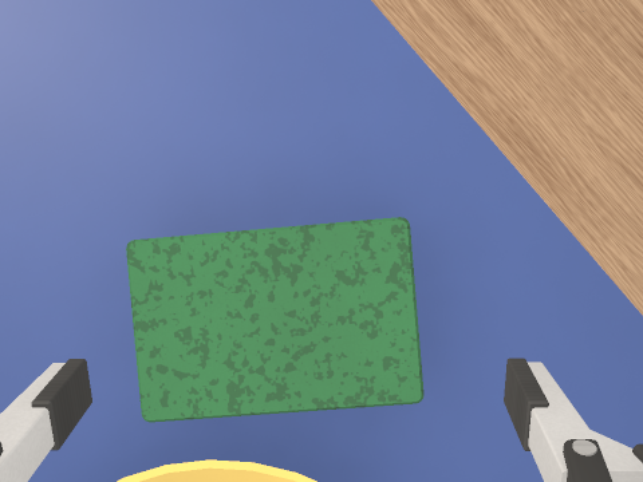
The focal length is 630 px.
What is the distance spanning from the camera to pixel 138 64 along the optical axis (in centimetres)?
25.0

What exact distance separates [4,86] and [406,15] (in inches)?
27.86

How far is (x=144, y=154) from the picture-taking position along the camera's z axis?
25.0cm

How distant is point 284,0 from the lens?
244 millimetres

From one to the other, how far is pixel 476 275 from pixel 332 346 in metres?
0.065

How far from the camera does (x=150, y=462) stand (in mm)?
254

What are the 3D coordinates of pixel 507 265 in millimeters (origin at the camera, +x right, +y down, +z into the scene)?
(71, 10, 240)

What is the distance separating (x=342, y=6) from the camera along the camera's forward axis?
0.796 feet

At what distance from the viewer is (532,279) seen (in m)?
0.240

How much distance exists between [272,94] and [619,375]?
17.2 cm

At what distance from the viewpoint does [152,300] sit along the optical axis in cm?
22.0

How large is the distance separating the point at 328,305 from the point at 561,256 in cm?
9.4

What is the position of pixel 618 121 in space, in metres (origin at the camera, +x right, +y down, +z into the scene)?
(0.405, -0.164, 0.851)

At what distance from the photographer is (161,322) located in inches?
8.67
